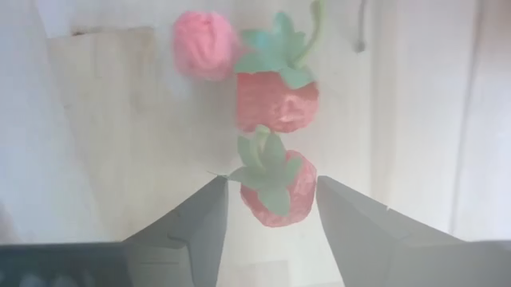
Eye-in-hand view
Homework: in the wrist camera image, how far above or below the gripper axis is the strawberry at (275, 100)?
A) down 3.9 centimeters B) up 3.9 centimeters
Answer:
B)
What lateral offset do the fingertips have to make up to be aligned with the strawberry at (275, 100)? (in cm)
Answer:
Left 0.4 centimeters
